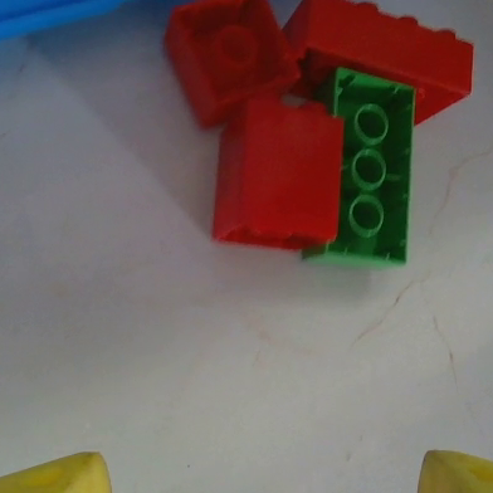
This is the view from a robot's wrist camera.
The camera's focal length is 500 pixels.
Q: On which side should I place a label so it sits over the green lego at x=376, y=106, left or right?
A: right
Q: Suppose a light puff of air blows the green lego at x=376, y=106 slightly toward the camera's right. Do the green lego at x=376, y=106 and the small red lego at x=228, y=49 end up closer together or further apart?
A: further apart
